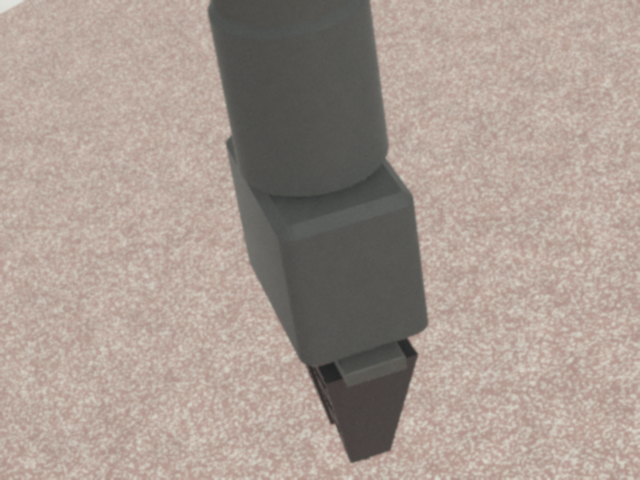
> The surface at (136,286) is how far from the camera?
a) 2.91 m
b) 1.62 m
a
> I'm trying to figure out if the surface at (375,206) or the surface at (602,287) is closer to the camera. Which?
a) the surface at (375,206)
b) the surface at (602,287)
a
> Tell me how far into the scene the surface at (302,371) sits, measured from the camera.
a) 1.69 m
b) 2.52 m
b
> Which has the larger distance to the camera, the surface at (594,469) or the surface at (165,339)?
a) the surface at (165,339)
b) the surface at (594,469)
a
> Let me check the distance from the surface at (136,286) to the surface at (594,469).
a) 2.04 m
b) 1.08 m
b
